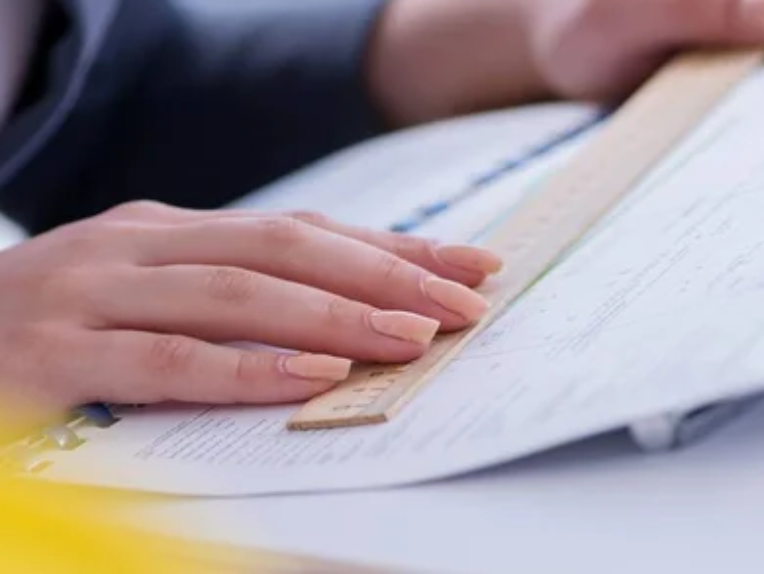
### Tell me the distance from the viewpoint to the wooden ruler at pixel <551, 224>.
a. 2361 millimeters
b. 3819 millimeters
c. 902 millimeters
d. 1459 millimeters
c. 902 millimeters

